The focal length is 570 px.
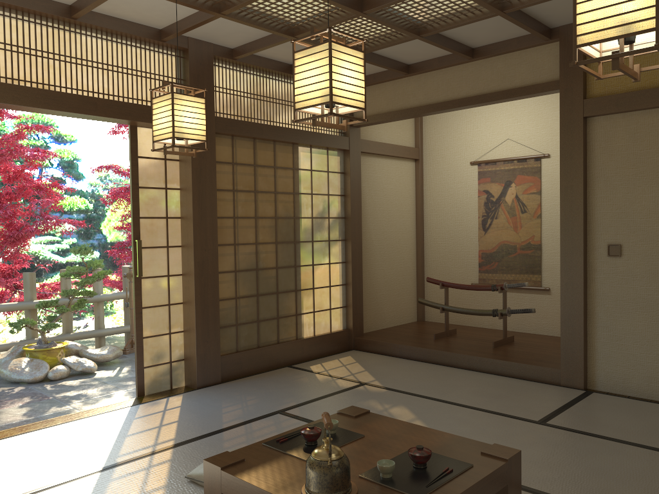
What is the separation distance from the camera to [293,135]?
570cm

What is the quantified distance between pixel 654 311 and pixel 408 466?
2.94m

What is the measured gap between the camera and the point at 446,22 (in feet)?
14.6

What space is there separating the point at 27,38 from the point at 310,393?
337 centimetres

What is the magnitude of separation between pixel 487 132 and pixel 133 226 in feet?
13.8

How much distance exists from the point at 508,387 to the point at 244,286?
250 cm

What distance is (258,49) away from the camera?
193 inches

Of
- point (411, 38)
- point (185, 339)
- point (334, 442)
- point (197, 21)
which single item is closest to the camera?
point (334, 442)

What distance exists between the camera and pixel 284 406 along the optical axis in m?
4.37

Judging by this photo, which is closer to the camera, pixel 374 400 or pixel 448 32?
pixel 374 400

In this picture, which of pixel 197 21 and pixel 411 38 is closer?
pixel 197 21

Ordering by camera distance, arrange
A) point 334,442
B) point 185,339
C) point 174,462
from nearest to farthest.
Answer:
point 334,442 → point 174,462 → point 185,339

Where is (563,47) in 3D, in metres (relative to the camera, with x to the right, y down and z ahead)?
(1.92, -1.64, 4.69)

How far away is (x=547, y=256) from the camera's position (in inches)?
248

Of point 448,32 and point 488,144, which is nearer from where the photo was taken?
point 448,32

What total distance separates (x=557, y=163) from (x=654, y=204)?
192cm

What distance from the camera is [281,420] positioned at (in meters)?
4.03

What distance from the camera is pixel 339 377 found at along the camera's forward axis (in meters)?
5.17

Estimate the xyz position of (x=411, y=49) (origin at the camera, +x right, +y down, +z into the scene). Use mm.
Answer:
(757, -1821, 5268)

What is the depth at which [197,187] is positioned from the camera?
4880 mm

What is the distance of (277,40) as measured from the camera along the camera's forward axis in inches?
186

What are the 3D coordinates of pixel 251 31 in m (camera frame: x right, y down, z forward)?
(-0.65, -1.78, 4.72)

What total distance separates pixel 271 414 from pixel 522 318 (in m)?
3.55
